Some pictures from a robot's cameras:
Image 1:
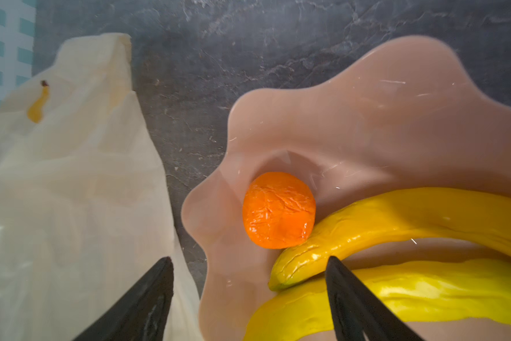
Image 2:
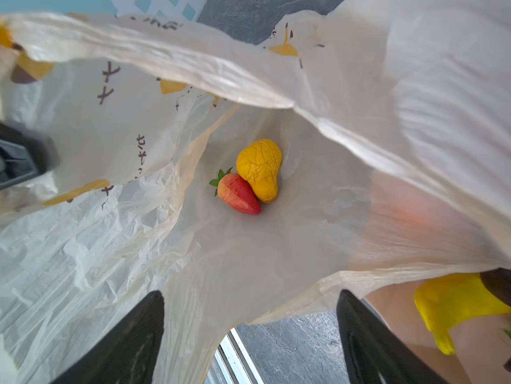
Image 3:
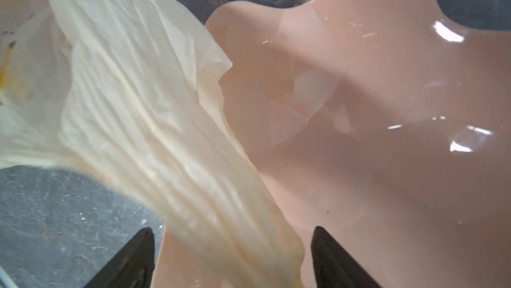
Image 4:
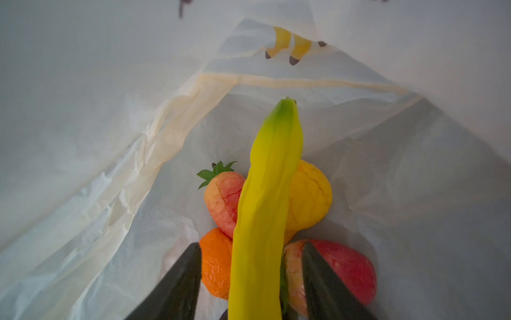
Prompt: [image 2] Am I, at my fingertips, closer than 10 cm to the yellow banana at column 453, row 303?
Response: No

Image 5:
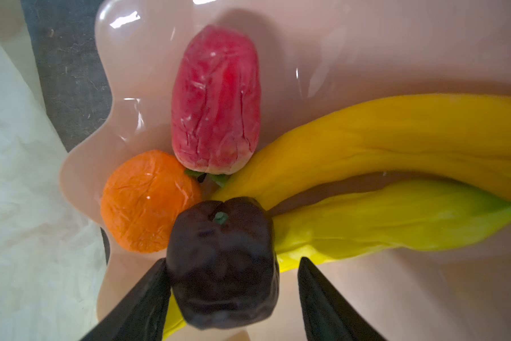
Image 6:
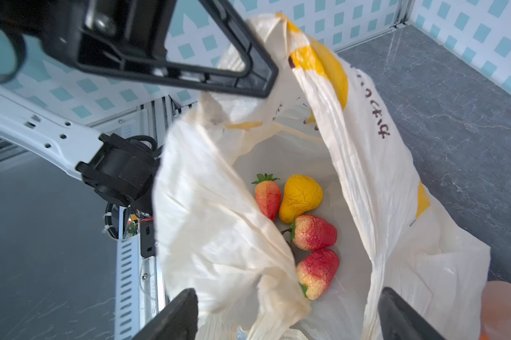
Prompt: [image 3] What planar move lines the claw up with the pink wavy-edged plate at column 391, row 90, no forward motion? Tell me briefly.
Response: Slide 11.2 cm right and 4.1 cm up.

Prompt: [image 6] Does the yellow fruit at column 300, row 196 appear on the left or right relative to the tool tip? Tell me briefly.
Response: Right, I think.

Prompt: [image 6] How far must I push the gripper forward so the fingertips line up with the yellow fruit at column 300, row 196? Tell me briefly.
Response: Approx. 23.3 cm.

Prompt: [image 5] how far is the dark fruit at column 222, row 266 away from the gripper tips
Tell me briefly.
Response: My estimate: 2.7 cm.

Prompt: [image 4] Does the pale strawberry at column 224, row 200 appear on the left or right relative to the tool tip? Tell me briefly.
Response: It's left for the pale strawberry at column 224, row 200.

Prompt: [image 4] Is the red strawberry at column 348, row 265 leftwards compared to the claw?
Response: No

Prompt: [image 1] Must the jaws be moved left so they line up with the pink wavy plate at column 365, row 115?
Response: No

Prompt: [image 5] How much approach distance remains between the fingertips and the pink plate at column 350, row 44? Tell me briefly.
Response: Around 3.1 cm forward.

